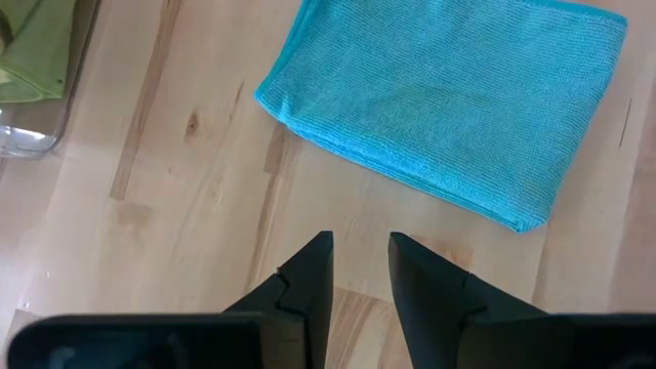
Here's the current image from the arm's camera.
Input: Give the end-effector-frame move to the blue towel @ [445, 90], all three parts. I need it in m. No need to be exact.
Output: Right 0.07 meters, up 0.04 meters and forward 0.13 meters
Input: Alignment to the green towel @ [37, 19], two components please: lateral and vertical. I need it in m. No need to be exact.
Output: Left 0.21 meters and up 0.09 meters
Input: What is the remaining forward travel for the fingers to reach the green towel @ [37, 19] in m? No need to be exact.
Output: About 0.15 meters
